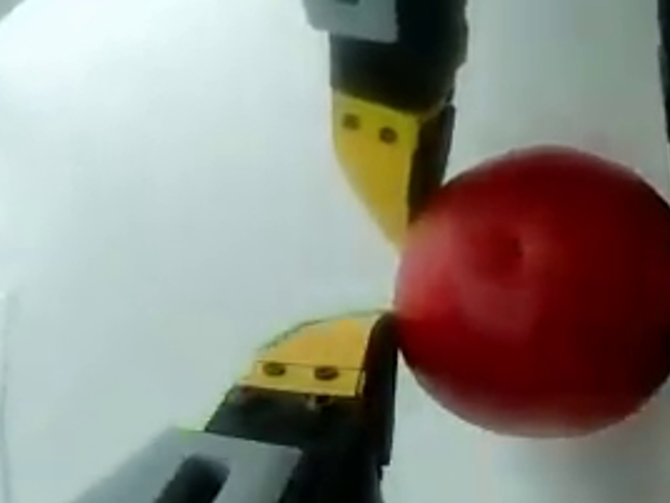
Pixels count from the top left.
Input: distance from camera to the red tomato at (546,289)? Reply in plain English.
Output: The estimated depth of the red tomato at (546,289) from the camera is 9.7cm.
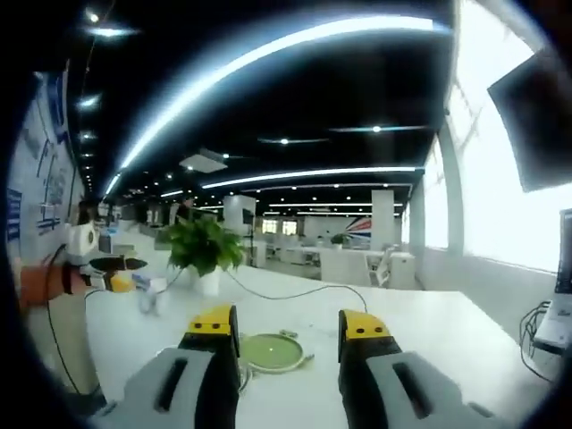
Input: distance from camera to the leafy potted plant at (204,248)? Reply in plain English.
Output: The estimated depth of the leafy potted plant at (204,248) from the camera is 64.0cm.
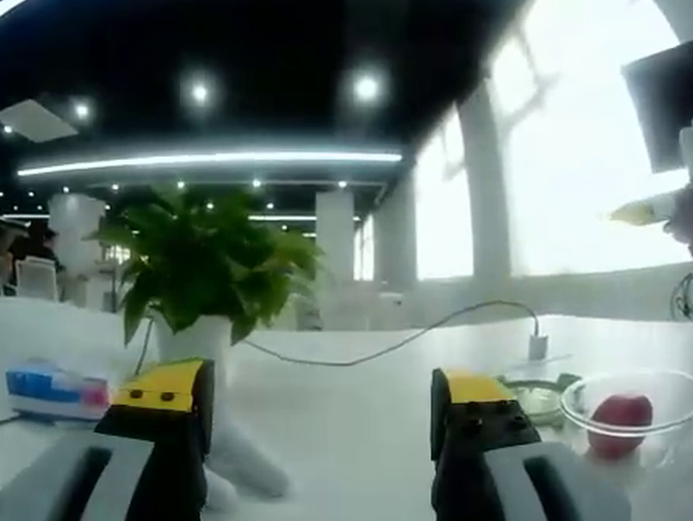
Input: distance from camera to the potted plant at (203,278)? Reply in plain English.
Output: The estimated depth of the potted plant at (203,278) from the camera is 38.9cm.
